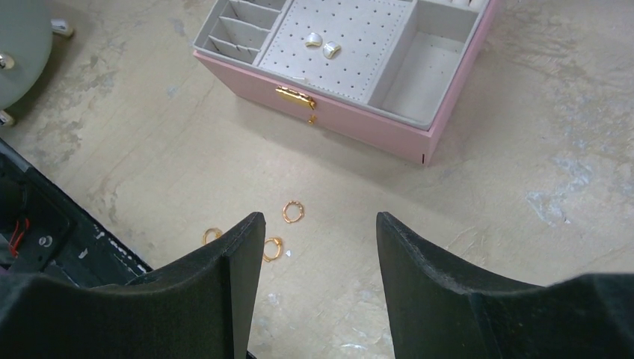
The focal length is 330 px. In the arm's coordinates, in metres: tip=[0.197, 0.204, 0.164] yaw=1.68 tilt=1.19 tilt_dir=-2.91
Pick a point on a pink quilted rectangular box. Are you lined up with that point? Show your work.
Pink quilted rectangular box: pixel (373, 90)
Spot straight below the gripper: (369, 246)
Error right in the image ≈ 0.020 m
Error up in the image ≈ 0.108 m
Image right, in the arm's axes = (cos(yaw), sin(yaw)) = (cos(1.68), sin(1.68)) = (-0.109, 0.994)
Image up, in the arm's axes = (-sin(yaw), cos(yaw)) = (-0.994, -0.109)
Move = error right × image right + error up × image up = 0.020 × (-0.109, 0.994) + 0.108 × (-0.994, -0.109) = (-0.110, 0.008) m
New position = tip + move = (0.197, 0.204) + (-0.110, 0.008) = (0.087, 0.212) m
Length of the move = √((-0.110)² + 0.008²) = 0.110 m
Lined up (within 0.02 m)? 0.110 ≥ 0.02, so no
